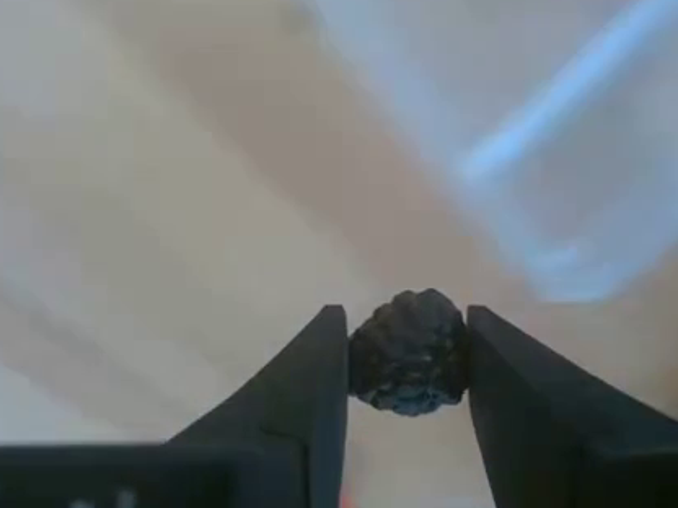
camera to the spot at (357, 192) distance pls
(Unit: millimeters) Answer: 214 mm
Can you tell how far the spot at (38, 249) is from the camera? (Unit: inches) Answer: 7.7 in
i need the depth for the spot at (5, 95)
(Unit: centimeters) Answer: 17.9 cm
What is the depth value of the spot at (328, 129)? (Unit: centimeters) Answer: 20.4 cm
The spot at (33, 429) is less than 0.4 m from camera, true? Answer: yes
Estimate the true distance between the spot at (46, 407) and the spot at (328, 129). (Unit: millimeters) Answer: 154 mm
